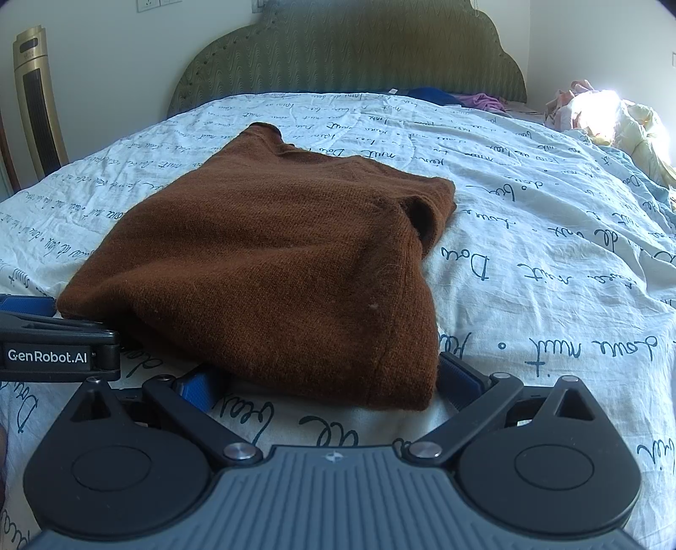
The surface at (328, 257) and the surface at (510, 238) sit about 15.7 cm from each other.
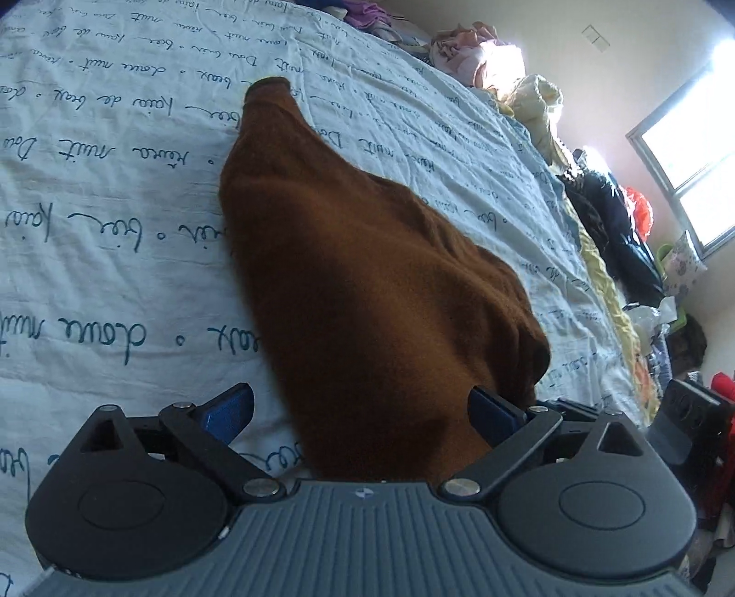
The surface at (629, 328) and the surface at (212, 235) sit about 70.0 cm from each other.
